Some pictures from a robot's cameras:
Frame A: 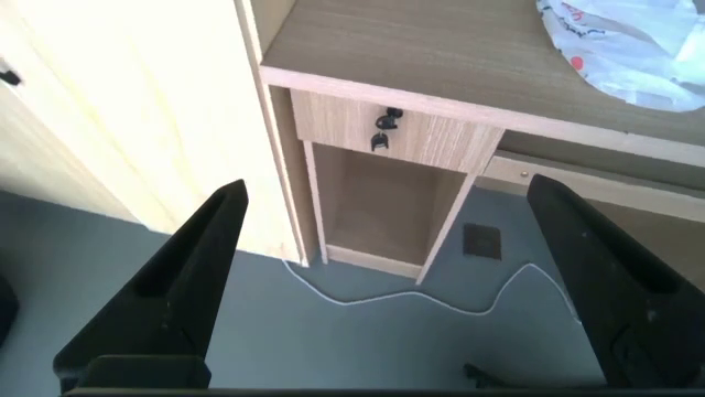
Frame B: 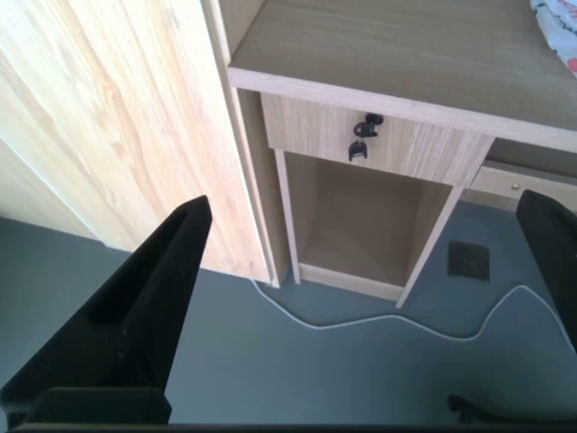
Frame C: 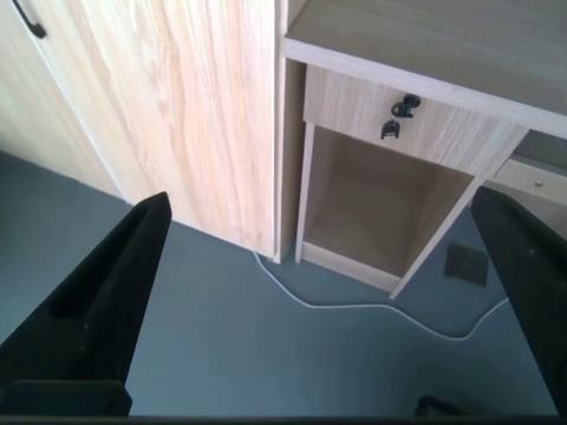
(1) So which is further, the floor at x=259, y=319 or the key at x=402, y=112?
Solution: The floor.
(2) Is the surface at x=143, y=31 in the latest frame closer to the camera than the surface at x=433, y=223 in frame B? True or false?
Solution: True.
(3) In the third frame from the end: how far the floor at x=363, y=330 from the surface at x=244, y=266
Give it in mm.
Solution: 394 millimeters.
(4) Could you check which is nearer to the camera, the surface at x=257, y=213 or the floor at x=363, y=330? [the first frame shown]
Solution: The surface at x=257, y=213.
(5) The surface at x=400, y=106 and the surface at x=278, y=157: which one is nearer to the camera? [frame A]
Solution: The surface at x=400, y=106.
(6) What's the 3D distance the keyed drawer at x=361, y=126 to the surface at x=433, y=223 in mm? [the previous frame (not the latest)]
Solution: 305 millimeters.
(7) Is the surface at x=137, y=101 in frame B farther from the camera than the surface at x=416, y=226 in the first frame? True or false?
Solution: False.
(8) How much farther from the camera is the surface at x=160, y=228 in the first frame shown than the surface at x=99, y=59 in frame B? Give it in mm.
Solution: 483 millimeters.
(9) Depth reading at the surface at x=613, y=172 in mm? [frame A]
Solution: 510 millimeters.
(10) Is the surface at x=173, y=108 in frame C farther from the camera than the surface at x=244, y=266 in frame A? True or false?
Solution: False.
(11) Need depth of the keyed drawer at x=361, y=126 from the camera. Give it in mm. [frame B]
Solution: 462 millimeters.
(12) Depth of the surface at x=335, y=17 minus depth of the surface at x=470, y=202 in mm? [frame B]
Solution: -667 millimeters.
